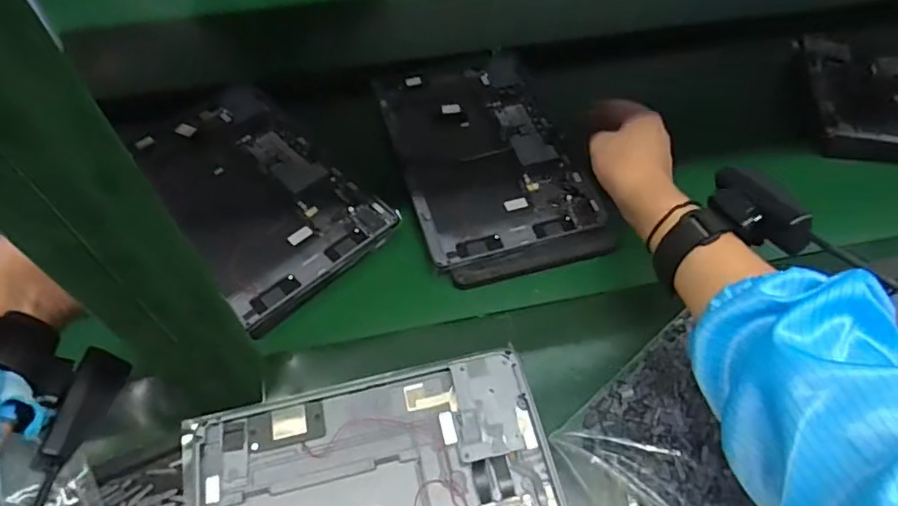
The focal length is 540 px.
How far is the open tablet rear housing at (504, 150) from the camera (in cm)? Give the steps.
Opposite edges: (448, 66), (513, 251)
Physical size: about 19.8 cm
Size in pixels = sqrt((513 - 448)^2 + (251 - 66)^2) = 196 px
Depth = focal length * physical size / size in pixels = 540 * 19.8 / 196 = 54.6 cm
